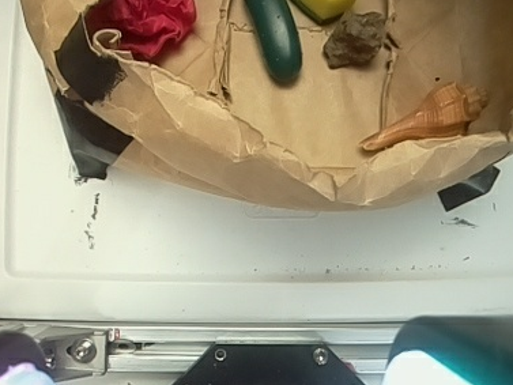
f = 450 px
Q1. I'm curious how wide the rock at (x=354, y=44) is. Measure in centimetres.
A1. 3.4 centimetres.

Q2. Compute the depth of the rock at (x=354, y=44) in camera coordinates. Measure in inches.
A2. 10.6 inches.

